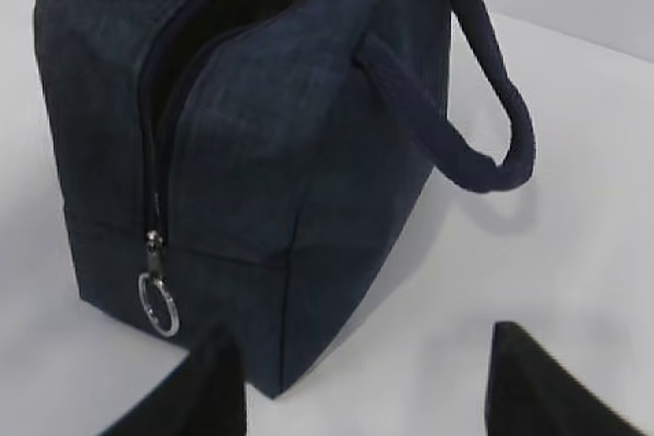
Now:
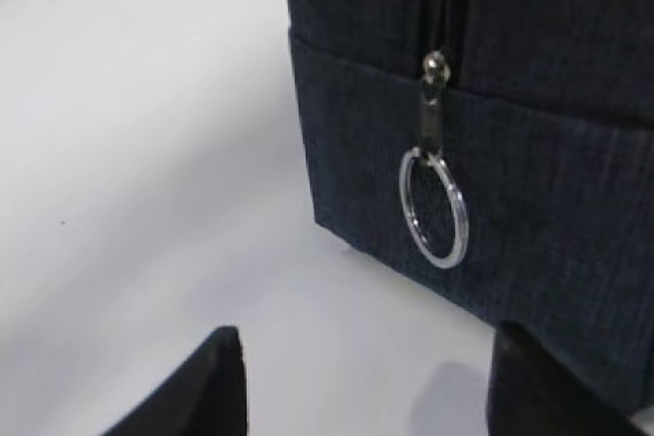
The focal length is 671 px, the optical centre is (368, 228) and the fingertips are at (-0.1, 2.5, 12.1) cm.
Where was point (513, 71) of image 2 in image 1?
[199, 241]
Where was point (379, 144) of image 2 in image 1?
[122, 267]
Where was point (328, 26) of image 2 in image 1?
[89, 210]
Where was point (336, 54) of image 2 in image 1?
[94, 224]
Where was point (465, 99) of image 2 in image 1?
[172, 251]
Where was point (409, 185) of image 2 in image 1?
[144, 292]
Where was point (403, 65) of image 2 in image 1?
[135, 233]
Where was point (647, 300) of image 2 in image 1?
[279, 338]
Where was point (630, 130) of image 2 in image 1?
[254, 268]
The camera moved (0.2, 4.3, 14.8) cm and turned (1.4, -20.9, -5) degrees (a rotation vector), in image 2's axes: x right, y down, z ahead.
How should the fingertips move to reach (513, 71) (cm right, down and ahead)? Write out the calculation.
Match in image 1: (199, 241)
Lens distortion: small
With the camera's turn undone = (199, 241) rotated by (-1.4, 20.9, 5) degrees = (446, 253)
Parallax in y = 253 − 71 = 182 px
Pixels from centre = 253 − 228 = 25 px
Depth = (focal length × move down − pixels from centre × move ahead) / parallax = (671 × 4.3 − 25 × 14.8) / 182 = (2885.3 − 370) / 182 = 2515.3 / 182 = 13.8 cm
Right of the camera = (x − centre x) × depth / focal length = (513 − 368) × 13.8 / 671 = 3.0 cm
Down from the camera = (y − centre y) × depth / focal length = (71 − 228) × 13.8 / 671 = -3.2 cm
Offset = (right, down, depth) − fingertips = (3.0, -3.2, 13.8) − (-0.1, 2.5, 12.1) = (3.1, -5.7, 1.7) cm
If I closed now, would that point be between the fingertips? no
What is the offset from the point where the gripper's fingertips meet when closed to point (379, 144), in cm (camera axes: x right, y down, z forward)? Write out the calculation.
Match in image 1: (122, 267)
Lens distortion: small
With the camera's turn undone = (122, 267) rotated by (-1.4, 20.9, 5) degrees = (374, 271)
Parallax in y = 271 − 144 = 127 px
Pixels from centre = 271 − 228 = 43 px
Depth = (focal length × move down − pixels from centre × move ahead) / parallax = (671 × 4.3 − 43 × 14.8) / 127 = (2885.3 − 636.4) / 127 = 2248.9 / 127 = 17.7 cm
Right of the camera = (x − centre x) × depth / focal length = (379 − 368) × 17.7 / 671 = 0.3 cm
Down from the camera = (y − centre y) × depth / focal length = (144 − 228) × 17.7 / 671 = -2.2 cm
Offset = (right, down, depth) − fingertips = (0.3, -2.2, 17.7) − (-0.1, 2.5, 12.1) = (0.4, -4.7, 5.6) cm
If I closed now, would that point be between the fingertips? no
